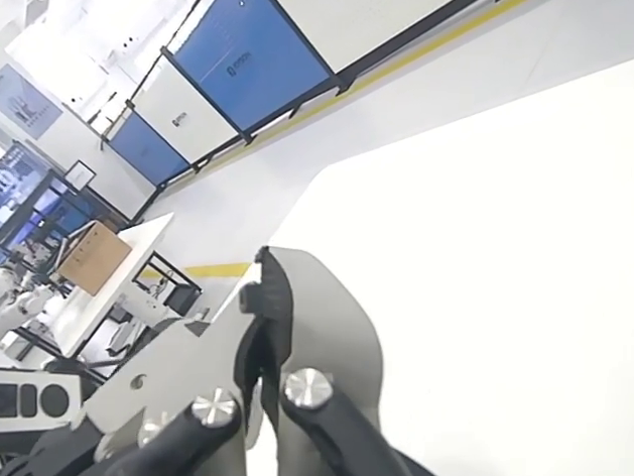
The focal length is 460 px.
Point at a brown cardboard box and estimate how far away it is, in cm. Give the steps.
Position in the image: (100, 251)
Edges: (75, 284), (114, 233)
Span in pixels = √((114 - 75)² + (284 - 233)²) = 64 px
True span ≈ 23.5 cm
Distance from the camera = focal length × true span / span in pixels = 460 × 23.5 / 64 = 168.9 cm
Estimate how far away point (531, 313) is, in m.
0.285
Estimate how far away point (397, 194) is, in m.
0.495
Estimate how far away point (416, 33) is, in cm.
247.7
